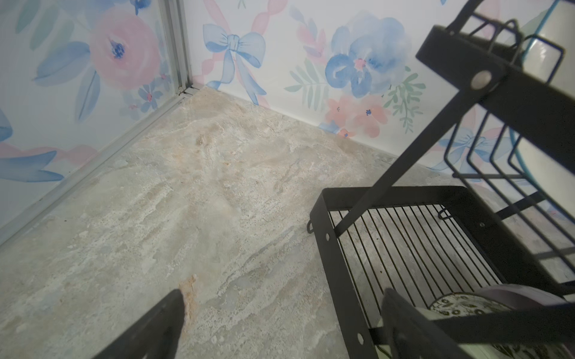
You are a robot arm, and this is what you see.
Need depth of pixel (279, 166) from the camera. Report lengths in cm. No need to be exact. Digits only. 38
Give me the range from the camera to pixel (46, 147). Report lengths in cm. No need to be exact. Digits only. 29
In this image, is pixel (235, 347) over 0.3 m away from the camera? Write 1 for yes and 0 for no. 0
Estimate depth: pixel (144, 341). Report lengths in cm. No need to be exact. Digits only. 7
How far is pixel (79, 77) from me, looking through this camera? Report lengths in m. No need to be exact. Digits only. 0.30
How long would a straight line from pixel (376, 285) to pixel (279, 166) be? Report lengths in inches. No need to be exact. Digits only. 9
